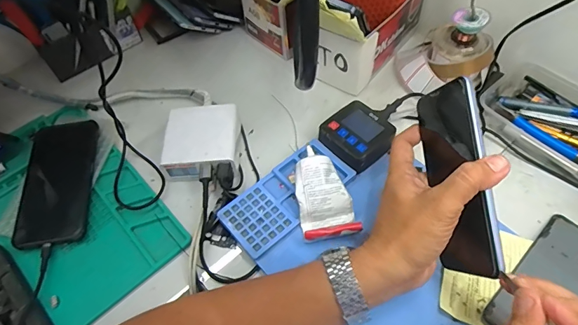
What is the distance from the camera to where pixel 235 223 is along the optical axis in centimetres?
42.1

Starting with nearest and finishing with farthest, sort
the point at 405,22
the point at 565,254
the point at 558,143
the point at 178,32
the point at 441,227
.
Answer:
the point at 441,227, the point at 565,254, the point at 558,143, the point at 405,22, the point at 178,32

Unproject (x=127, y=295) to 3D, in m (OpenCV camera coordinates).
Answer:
(-0.164, 0.136, 0.397)

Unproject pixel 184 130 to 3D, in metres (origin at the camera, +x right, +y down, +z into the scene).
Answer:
(-0.124, -0.038, 0.465)

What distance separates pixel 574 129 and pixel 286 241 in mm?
361

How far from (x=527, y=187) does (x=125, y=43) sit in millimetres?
596

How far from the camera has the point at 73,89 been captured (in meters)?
0.59

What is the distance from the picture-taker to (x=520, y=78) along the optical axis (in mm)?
514

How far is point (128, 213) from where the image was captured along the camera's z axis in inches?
17.66

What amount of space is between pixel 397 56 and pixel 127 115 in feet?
1.30

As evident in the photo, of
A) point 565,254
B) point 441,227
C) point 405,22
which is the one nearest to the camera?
point 441,227

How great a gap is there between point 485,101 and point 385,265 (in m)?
0.29

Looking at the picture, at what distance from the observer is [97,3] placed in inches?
22.02

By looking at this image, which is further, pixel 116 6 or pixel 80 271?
pixel 116 6

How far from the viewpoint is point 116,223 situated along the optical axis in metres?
0.44

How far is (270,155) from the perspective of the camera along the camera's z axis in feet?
1.60

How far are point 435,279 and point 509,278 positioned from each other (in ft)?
0.32

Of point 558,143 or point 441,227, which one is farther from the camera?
point 558,143

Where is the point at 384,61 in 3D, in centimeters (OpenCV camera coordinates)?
(13.8, -14.7, 56.6)

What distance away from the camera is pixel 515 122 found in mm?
476

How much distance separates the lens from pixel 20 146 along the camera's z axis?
50.6 centimetres

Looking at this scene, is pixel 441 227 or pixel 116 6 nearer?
pixel 441 227

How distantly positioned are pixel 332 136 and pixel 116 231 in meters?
0.27
